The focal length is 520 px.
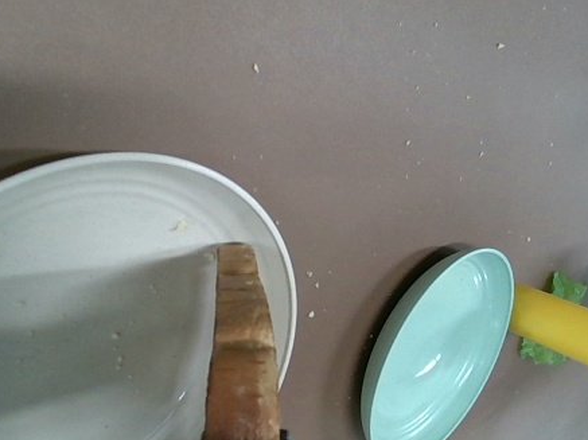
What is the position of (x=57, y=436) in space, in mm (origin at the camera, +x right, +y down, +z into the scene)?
(-100, 91, 209)

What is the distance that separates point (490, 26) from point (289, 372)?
0.279 m

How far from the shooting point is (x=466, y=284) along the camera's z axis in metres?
0.454

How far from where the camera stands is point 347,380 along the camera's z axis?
0.388 meters

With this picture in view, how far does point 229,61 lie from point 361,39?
9.0cm

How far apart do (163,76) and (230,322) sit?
118mm

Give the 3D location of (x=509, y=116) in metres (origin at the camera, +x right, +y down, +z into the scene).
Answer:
(0.176, -0.084, 0.439)

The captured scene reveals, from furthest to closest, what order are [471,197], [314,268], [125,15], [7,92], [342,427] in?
1. [471,197]
2. [342,427]
3. [314,268]
4. [125,15]
5. [7,92]

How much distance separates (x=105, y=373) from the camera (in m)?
0.220

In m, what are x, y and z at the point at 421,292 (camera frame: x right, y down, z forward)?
(0.092, 0.053, 0.377)

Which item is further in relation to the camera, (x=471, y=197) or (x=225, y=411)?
(x=471, y=197)

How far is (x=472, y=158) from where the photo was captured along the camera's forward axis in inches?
16.46

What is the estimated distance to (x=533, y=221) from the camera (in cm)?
54.0

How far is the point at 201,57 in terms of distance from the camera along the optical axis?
0.765ft

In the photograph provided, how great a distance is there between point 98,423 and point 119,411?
0.033ft

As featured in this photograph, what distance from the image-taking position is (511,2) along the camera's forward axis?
0.392 metres

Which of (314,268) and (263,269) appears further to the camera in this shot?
(314,268)

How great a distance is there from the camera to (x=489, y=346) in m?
0.504

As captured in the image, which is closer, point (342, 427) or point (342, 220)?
point (342, 220)

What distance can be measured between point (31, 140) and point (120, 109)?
37mm

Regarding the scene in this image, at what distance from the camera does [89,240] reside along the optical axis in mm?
210

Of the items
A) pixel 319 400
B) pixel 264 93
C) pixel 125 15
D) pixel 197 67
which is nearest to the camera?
pixel 125 15

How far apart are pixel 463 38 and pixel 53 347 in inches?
12.46
